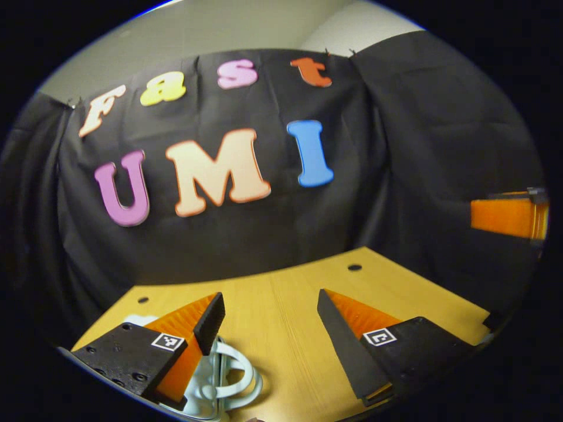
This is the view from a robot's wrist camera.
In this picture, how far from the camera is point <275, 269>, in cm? 76.0
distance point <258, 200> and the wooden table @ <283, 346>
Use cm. 54.4
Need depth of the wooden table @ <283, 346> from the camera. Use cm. 33.7
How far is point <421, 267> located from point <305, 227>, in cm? 71.7
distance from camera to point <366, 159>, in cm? 74.9
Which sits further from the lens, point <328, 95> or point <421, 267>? point <421, 267>
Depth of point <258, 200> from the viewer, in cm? 68.4
